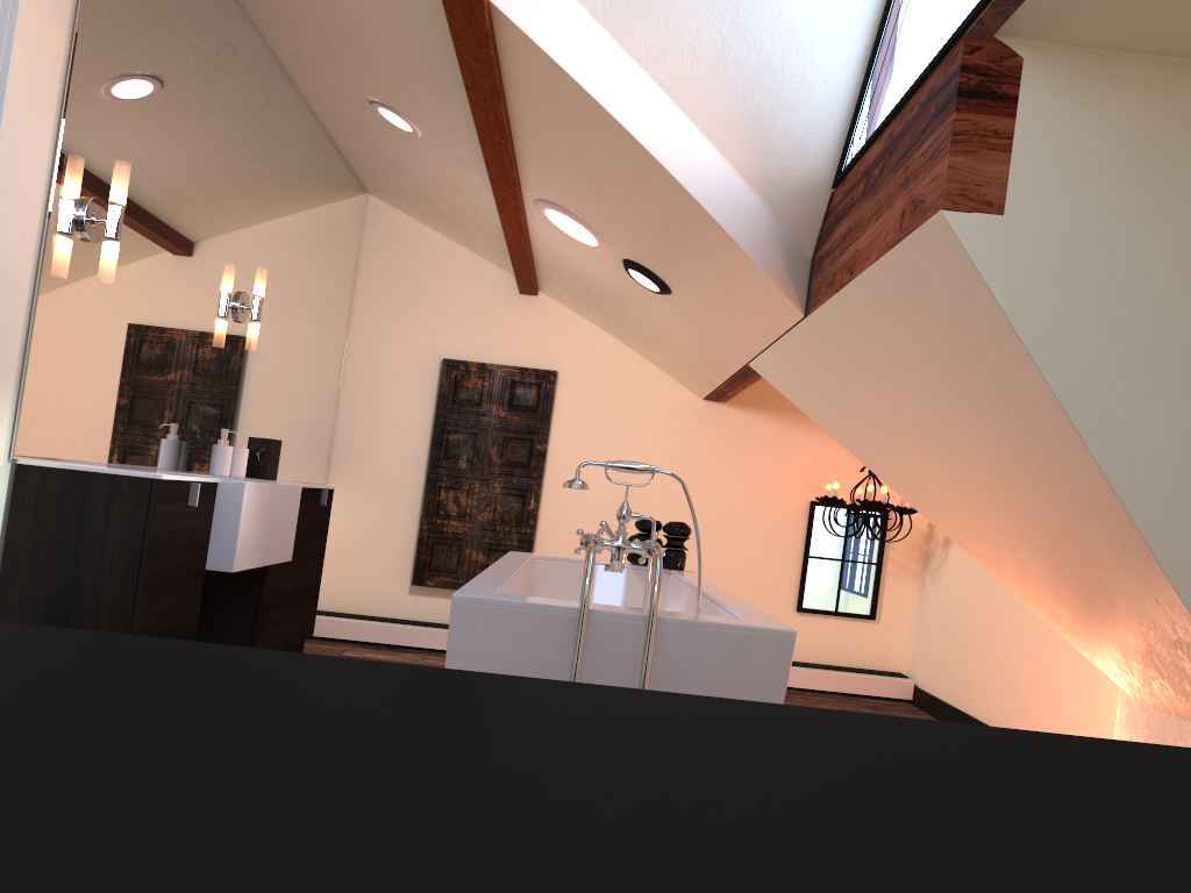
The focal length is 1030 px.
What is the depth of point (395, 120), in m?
3.945
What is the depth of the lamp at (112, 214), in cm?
278.3
